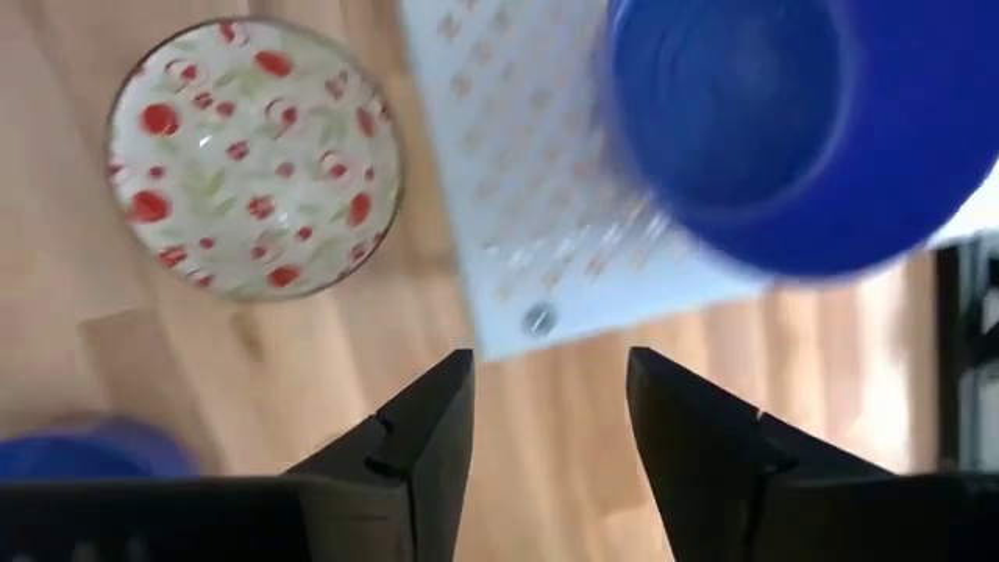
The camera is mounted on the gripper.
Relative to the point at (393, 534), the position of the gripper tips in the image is higher.
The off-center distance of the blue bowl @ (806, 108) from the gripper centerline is 90 millimeters right.
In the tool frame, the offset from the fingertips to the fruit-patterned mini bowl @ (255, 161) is 146 millimeters left, 22 millimeters up and 176 millimeters forward.
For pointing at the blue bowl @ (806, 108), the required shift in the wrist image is up.
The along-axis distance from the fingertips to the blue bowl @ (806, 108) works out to 84 millimeters.
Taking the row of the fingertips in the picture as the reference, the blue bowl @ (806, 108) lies above it.
